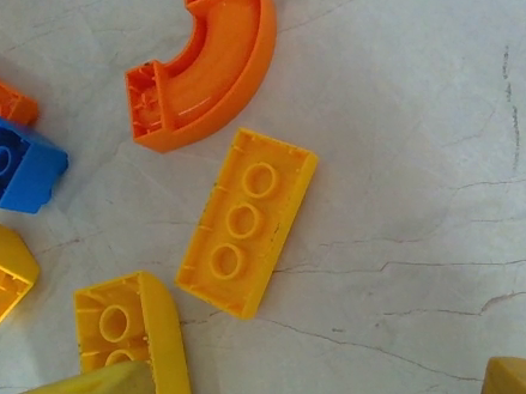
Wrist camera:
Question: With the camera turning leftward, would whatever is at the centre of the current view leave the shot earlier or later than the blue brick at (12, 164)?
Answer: earlier

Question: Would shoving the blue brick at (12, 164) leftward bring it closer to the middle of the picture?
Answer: no

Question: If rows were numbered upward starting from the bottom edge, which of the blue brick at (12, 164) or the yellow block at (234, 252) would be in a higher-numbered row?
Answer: the blue brick

